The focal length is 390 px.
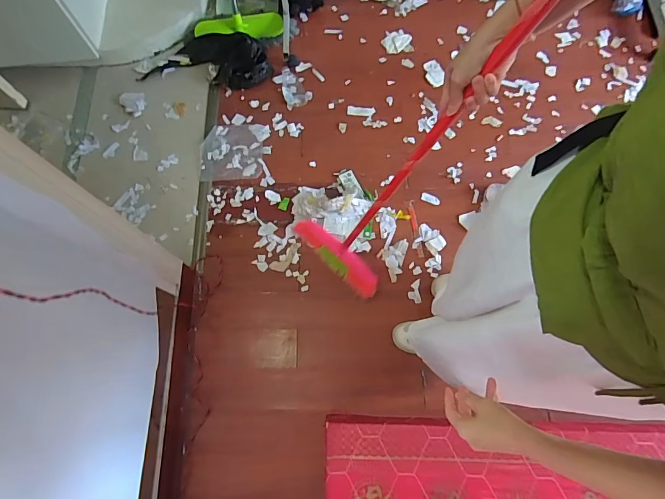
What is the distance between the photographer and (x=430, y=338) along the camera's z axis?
39.86 inches

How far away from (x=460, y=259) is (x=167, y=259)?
78.4 cm

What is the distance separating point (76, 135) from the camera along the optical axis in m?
1.429

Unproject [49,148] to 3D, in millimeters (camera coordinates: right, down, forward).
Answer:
(-1080, -383, 1434)

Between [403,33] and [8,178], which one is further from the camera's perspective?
[403,33]

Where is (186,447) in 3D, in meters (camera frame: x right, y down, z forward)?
(-0.444, 0.600, 1.146)

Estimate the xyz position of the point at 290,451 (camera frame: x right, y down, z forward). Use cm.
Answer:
(-13.0, 61.7, 116.8)

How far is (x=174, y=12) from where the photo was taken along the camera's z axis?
159.2 cm

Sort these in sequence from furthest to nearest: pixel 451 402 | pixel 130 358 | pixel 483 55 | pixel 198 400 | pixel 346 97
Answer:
1. pixel 346 97
2. pixel 198 400
3. pixel 130 358
4. pixel 451 402
5. pixel 483 55

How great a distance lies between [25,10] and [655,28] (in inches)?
90.59

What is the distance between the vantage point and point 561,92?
5.043 feet

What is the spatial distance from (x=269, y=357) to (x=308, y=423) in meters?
0.235

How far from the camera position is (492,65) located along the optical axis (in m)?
0.506

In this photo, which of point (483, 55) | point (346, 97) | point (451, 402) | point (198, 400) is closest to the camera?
point (483, 55)

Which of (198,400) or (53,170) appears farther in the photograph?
(198,400)

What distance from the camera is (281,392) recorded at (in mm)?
1222

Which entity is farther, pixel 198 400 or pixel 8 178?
pixel 198 400

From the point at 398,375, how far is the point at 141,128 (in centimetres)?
128.5

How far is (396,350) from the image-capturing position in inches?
50.17

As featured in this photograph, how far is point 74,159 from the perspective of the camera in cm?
139.4

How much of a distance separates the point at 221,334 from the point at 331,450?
545 mm

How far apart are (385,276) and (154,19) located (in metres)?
1.397

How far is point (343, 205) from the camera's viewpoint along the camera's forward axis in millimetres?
1342
